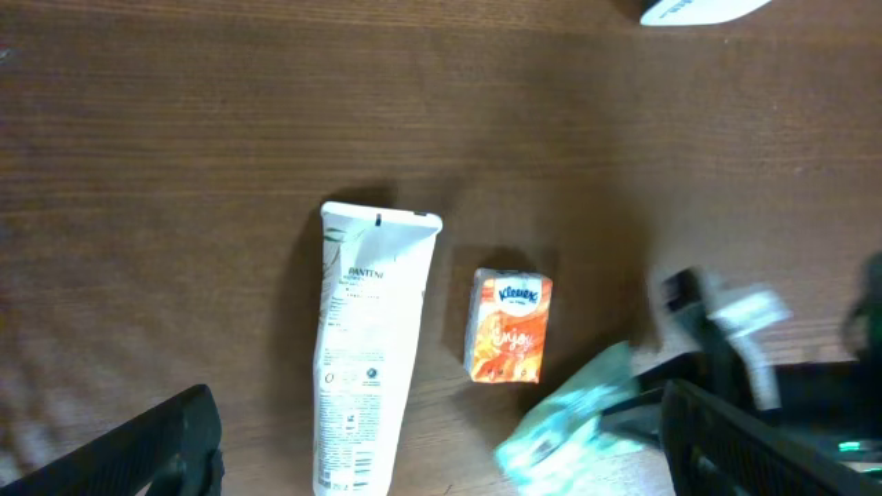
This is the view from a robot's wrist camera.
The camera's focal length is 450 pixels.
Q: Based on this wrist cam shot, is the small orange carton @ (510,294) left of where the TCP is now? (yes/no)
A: No
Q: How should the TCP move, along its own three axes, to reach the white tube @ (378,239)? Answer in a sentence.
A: The gripper should go 3.7 cm left, 4.0 cm down and 17.3 cm forward.
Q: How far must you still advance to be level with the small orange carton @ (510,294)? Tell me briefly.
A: The small orange carton @ (510,294) is 18.4 cm ahead.
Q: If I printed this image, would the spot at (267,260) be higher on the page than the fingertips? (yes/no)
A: Yes.
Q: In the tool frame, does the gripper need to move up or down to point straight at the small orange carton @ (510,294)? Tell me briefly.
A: You'd move down.
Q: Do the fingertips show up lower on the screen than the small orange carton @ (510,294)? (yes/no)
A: Yes.
